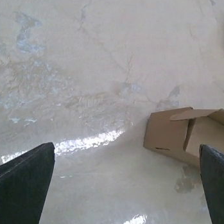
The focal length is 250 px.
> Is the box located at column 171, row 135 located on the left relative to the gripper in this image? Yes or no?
no
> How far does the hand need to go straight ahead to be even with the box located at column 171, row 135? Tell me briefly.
Roughly 9.4 cm.
